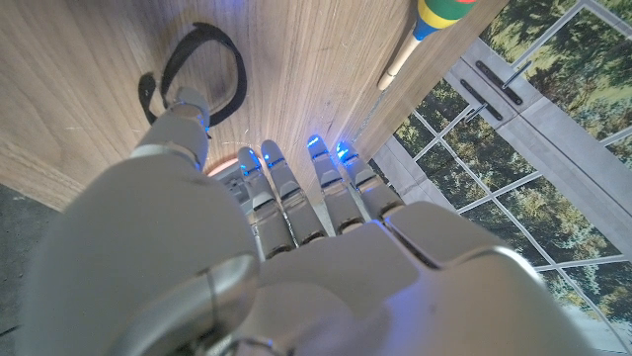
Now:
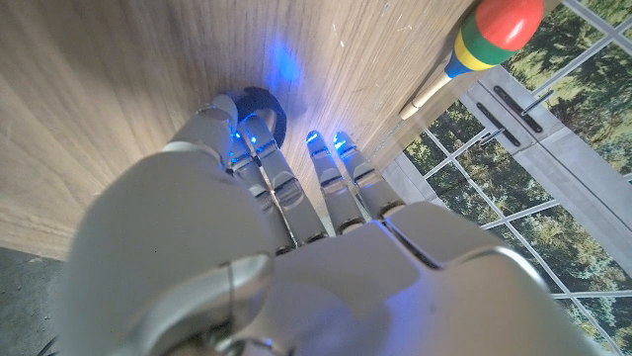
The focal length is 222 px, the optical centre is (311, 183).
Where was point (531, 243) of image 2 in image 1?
[517, 217]
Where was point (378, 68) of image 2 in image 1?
[341, 25]
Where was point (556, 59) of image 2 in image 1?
[532, 30]
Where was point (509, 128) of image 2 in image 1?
[491, 102]
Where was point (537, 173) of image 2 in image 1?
[520, 146]
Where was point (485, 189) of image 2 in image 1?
[471, 166]
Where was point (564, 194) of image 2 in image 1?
[546, 164]
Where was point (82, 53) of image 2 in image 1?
out of view
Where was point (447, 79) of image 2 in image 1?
[416, 42]
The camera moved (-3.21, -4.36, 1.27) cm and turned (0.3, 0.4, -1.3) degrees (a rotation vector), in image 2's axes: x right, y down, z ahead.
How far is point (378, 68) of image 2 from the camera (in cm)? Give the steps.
Same point in image 1: (341, 25)
Lens distortion: small, but non-square pixels can throw off triangulation
Depth by eye ≈ 20.9 cm
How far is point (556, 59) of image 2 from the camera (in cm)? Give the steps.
Same point in image 1: (532, 30)
Lens distortion: small, but non-square pixels can throw off triangulation
Depth by eye ≈ 40.3 cm
